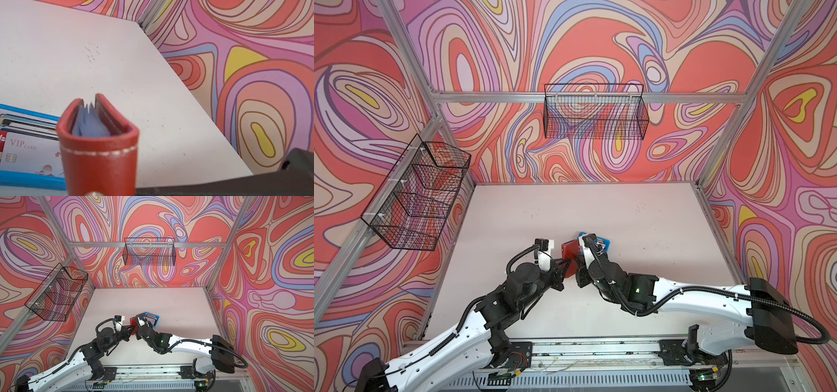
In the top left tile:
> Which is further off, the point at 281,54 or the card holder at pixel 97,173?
the point at 281,54
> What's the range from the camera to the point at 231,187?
106 millimetres
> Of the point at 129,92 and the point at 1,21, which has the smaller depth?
the point at 1,21
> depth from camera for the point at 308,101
680 millimetres
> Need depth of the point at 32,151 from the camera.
268 millimetres
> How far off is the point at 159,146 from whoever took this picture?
505 millimetres
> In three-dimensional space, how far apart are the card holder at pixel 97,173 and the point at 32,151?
254 millimetres
